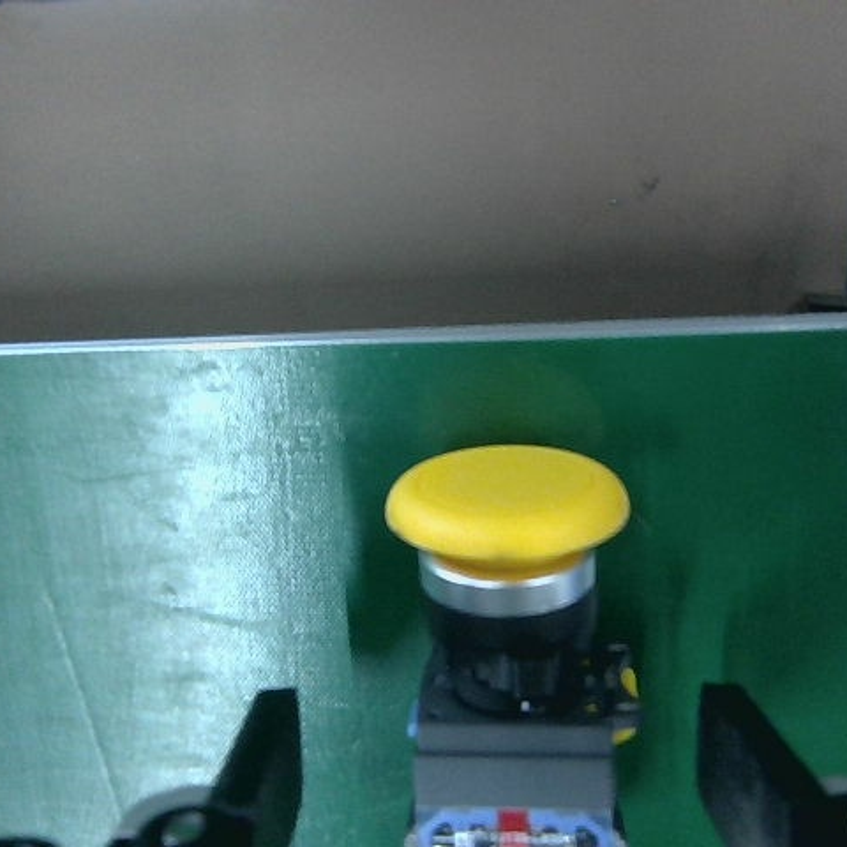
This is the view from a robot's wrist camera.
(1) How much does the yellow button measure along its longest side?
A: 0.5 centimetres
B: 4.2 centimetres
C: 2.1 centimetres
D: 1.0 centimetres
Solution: B
